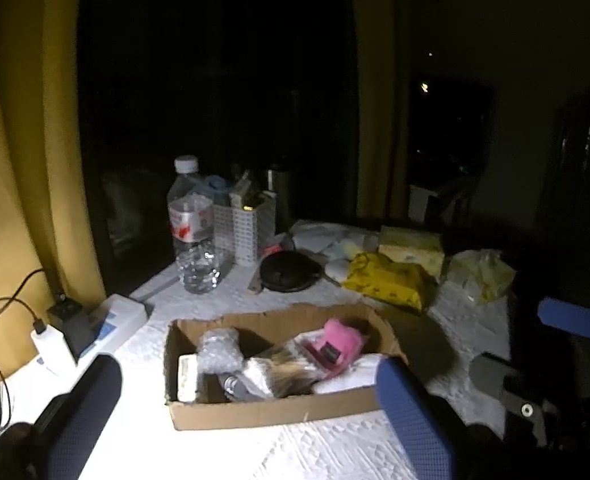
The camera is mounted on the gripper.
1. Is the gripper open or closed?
The gripper is open, with a wide gap between its fingers.
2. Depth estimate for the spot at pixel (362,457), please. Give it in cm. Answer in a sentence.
The picture puts the spot at pixel (362,457) at a depth of 31.8 centimetres.
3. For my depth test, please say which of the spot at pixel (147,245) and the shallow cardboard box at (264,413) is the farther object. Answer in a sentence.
When the spot at pixel (147,245) and the shallow cardboard box at (264,413) are compared by camera distance, the farther is the spot at pixel (147,245).
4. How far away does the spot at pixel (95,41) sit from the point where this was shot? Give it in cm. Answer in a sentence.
The estimated depth of the spot at pixel (95,41) from the camera is 39.5 centimetres.
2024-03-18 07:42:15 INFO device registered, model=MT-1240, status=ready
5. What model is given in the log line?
MT-1240
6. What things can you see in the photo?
Cardboard box, plastic bottle, basket, yellow packet, curtains, cables
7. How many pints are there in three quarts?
There are six pints in three quarts.
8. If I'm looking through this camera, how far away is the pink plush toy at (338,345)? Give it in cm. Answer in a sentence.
The pink plush toy at (338,345) sits 38.6 centimetres from the camera.
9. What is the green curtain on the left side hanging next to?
The curtain is yellow, not green; it hangs beside a dark window.
